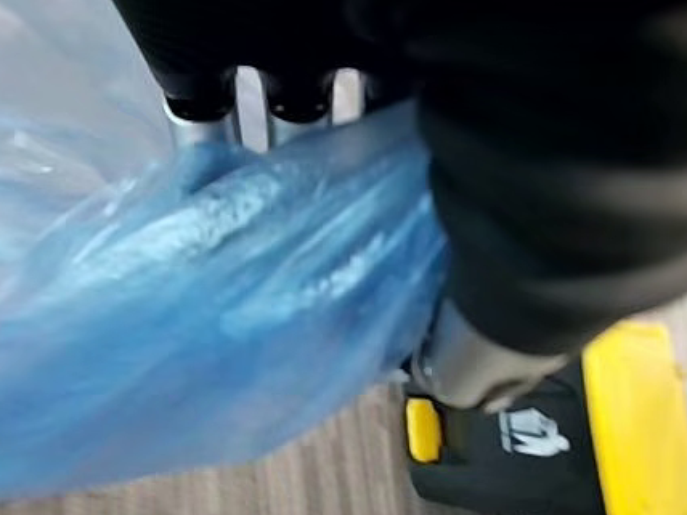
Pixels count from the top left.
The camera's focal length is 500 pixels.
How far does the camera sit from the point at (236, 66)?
10.8 centimetres

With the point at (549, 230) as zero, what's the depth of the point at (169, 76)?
4.7 centimetres

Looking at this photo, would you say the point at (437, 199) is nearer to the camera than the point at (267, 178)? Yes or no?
yes

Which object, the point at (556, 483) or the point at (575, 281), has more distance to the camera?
the point at (556, 483)

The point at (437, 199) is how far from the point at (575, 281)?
2.5 centimetres

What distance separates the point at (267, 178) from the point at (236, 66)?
2.4 centimetres

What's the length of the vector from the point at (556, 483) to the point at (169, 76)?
85.0 centimetres

